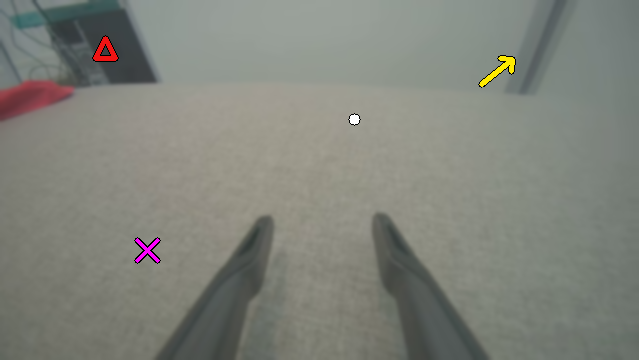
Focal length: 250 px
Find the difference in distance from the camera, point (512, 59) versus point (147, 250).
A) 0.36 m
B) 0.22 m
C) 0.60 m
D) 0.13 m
A

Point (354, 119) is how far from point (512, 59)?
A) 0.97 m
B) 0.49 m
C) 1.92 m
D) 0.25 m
B

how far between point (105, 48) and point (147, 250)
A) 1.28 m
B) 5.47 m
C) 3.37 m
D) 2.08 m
A

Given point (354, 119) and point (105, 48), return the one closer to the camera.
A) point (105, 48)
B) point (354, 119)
B

